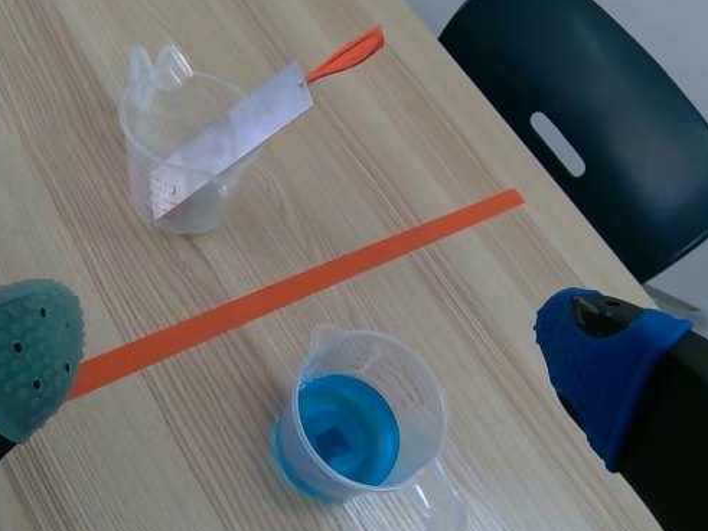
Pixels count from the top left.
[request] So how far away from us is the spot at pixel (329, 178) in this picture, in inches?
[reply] 20.2 inches.
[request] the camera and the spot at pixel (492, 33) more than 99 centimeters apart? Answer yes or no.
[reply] No.
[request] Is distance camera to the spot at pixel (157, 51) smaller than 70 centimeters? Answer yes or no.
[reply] Yes.
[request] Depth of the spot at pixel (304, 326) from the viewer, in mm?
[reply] 426 millimeters.
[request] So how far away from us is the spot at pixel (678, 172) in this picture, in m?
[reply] 0.670 meters.
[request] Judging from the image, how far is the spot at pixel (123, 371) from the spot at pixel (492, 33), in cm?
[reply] 66.4 centimeters.
